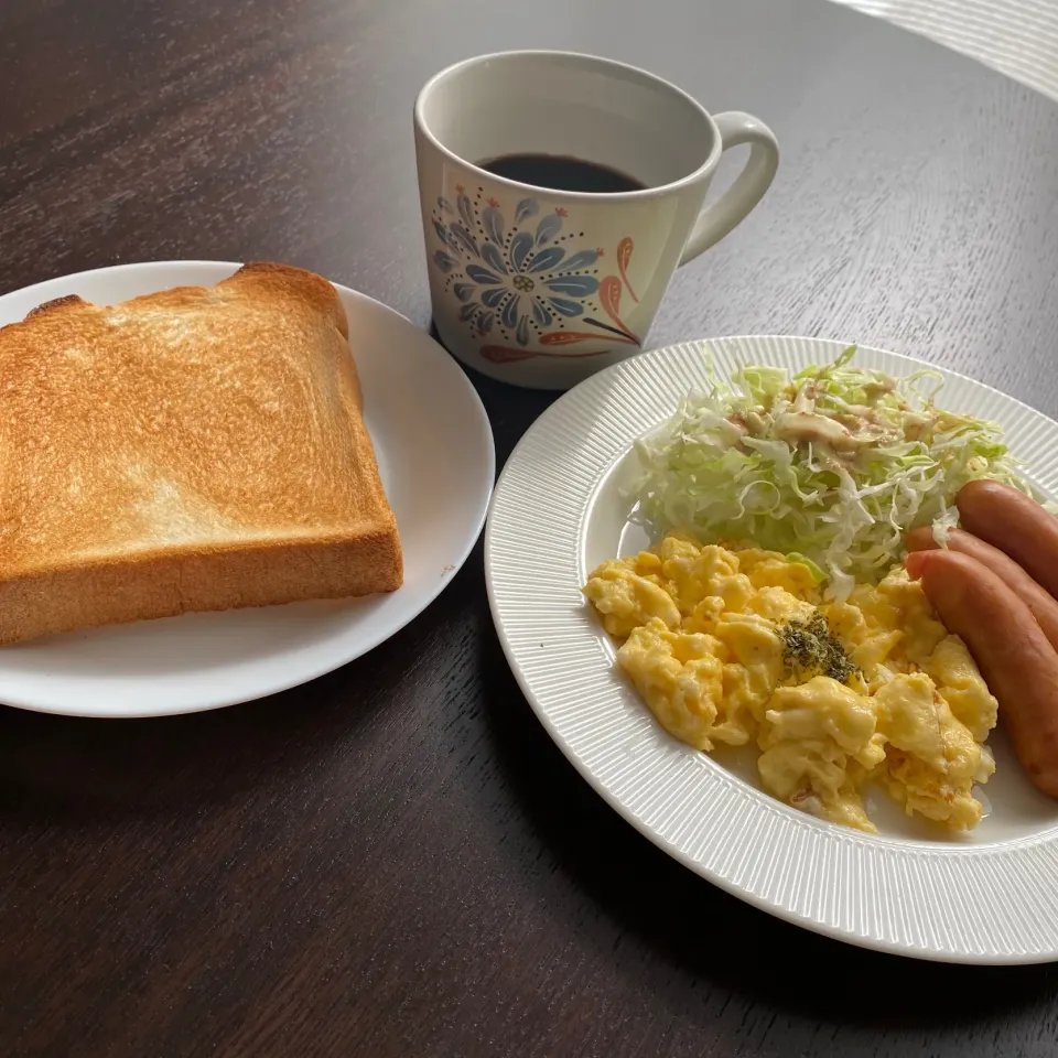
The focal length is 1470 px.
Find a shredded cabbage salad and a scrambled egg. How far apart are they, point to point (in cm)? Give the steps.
Shredded cabbage salad: pixel (818, 465), depth ≈ 46.2 cm
Scrambled egg: pixel (802, 676), depth ≈ 40.3 cm
Difference across the image ≈ 6.2 cm
Depth difference = 46.2 - 40.3 = 5.9 cm
Straight-line distance = sqrt(difference across the image^2 + depth difference^2) = sqrt(6.2^2 + 5.9^2) = 8.6 cm
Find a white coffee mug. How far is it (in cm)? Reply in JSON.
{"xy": [560, 240], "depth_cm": 44.4}
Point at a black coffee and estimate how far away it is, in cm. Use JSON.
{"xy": [562, 174], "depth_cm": 48.2}
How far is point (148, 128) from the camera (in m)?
0.567
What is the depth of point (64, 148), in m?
0.548
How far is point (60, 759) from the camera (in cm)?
38.0
